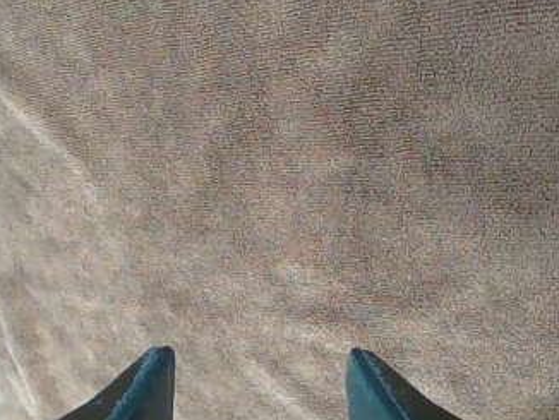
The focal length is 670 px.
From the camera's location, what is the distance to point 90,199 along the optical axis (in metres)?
0.26

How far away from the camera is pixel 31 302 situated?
309 millimetres

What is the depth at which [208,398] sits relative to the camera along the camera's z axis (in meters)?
0.27

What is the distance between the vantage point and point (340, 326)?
22.0 centimetres

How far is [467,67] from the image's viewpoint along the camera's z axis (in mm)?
174

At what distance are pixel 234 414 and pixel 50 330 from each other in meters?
0.10

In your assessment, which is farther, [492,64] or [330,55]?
[330,55]

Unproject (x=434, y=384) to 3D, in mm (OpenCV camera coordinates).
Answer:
(49, 56, 210)

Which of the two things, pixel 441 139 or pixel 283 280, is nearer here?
pixel 441 139

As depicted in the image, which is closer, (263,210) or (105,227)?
(263,210)

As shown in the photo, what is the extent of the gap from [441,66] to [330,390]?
0.12m

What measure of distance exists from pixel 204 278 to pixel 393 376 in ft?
0.43

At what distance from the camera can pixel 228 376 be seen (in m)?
0.26

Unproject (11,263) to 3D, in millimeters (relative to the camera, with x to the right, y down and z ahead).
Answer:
(-124, 25, 307)

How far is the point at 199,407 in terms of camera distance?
273 mm

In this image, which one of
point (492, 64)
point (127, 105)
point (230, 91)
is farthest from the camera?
point (127, 105)

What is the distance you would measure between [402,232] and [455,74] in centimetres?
4.8

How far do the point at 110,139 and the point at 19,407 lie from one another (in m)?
0.19

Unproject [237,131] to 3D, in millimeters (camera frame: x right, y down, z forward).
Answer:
(-13, -25, 217)

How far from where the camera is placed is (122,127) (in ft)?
0.79

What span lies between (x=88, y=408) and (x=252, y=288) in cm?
13.3

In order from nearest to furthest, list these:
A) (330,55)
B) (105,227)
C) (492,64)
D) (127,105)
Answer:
(492,64) → (330,55) → (127,105) → (105,227)

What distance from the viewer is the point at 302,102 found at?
0.20m
